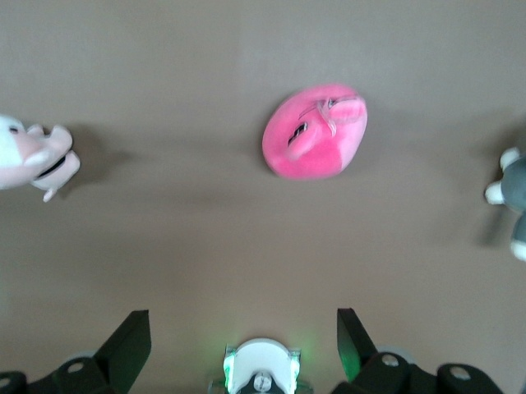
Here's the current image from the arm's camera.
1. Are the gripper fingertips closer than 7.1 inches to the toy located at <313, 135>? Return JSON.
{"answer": false}
